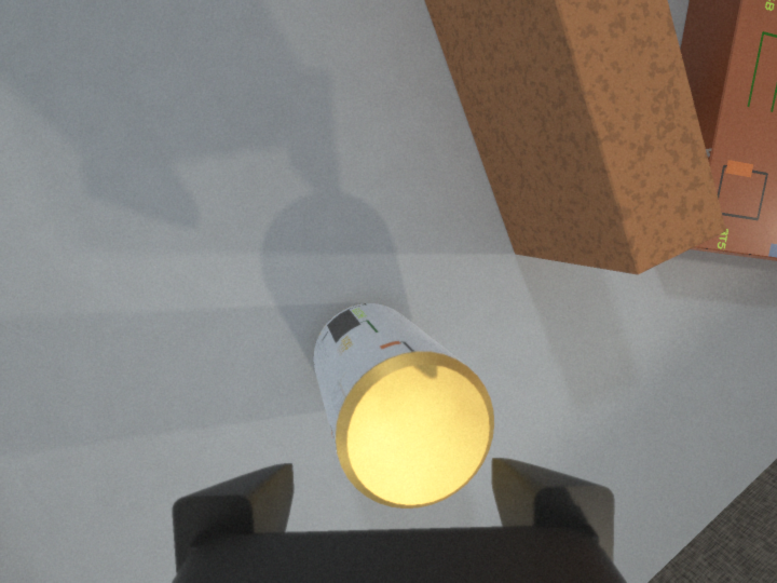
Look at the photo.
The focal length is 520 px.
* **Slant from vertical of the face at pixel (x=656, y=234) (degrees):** 90
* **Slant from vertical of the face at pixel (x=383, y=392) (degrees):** 90
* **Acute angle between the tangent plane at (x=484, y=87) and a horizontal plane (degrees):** 90
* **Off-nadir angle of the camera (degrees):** 15
